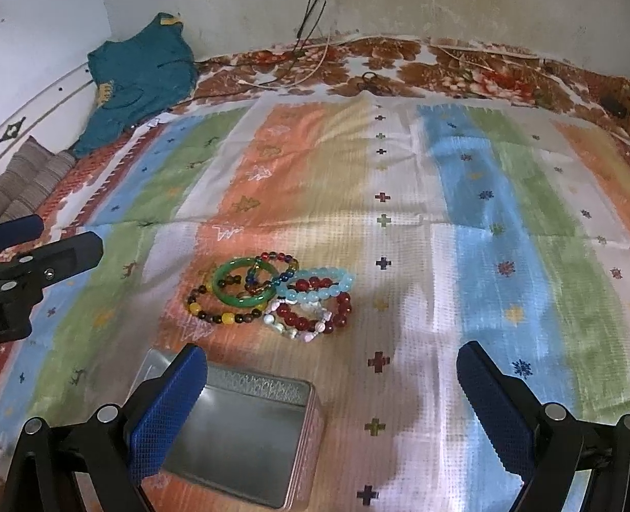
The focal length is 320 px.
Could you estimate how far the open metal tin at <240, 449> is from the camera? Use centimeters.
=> 22
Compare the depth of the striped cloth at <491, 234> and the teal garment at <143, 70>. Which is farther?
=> teal garment
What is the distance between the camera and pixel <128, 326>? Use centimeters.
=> 31
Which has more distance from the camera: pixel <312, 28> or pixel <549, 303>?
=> pixel <312, 28>
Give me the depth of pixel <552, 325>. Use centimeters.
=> 25
